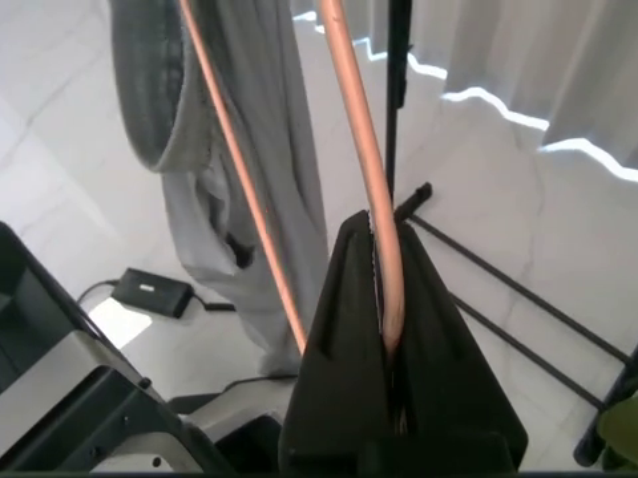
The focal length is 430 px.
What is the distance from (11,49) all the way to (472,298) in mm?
2304

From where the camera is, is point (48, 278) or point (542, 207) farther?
point (542, 207)

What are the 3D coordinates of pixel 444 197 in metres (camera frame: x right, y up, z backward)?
(0.395, 0.132, -1.329)

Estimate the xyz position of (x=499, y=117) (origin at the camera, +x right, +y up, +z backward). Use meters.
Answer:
(0.632, 0.427, -1.469)

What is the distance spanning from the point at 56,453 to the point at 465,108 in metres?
1.51

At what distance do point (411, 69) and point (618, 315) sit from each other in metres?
1.11

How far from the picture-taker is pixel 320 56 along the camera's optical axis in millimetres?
1758

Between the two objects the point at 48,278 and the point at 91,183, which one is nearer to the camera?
the point at 48,278

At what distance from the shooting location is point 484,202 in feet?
4.26

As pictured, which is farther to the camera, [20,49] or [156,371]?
[20,49]

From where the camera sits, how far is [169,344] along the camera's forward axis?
45.63 inches

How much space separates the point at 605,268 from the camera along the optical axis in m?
1.14

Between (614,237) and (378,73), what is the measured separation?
1.01 metres

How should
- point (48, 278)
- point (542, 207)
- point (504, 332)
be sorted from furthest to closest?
point (542, 207), point (504, 332), point (48, 278)

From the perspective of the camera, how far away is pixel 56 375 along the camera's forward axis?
39.4 centimetres

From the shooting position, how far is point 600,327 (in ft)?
3.45

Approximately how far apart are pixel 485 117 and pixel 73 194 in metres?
1.45

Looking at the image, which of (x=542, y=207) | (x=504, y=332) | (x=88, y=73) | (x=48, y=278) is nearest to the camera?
(x=48, y=278)

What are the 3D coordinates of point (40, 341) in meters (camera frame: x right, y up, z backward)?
(-0.268, -0.099, -0.419)

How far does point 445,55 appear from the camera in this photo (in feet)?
4.90

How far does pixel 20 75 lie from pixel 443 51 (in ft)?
5.90

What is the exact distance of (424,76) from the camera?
1.62 meters

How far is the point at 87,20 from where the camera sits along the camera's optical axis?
2.08 metres
